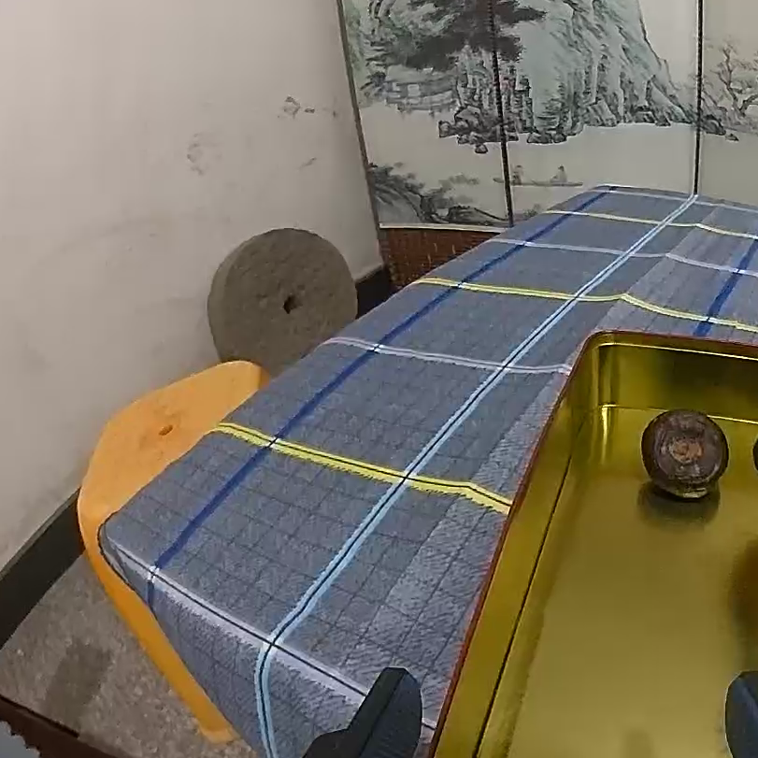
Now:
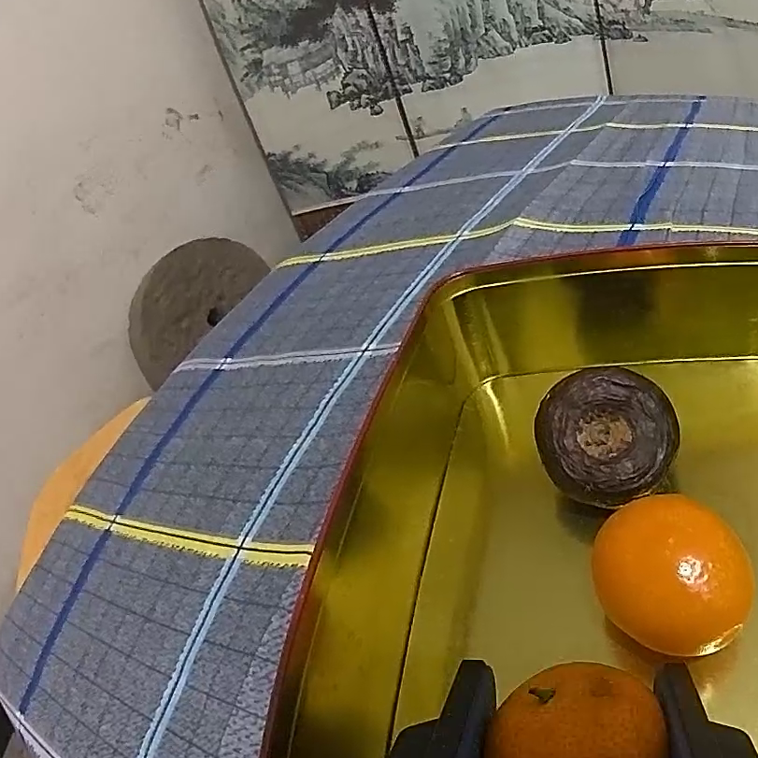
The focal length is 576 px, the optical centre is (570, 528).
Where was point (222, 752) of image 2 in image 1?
[387, 601]
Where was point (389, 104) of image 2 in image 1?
[494, 146]
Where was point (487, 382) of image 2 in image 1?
[604, 407]
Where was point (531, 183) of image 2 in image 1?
[633, 265]
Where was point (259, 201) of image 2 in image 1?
[352, 205]
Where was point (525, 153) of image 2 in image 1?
[628, 236]
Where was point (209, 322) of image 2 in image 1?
[286, 307]
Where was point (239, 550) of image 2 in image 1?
[405, 479]
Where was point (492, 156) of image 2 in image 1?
[600, 232]
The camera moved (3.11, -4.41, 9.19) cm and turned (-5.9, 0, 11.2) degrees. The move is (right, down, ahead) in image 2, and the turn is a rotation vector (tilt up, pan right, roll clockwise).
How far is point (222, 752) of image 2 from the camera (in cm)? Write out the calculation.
Match in image 1: (387, 601)
Lens distortion: too large to triangulate
Depth by eye ≈ 13.7 cm
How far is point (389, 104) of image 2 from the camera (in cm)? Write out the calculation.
Match in image 1: (494, 146)
Lens distortion: too large to triangulate
Depth by eye ≈ 100.4 cm
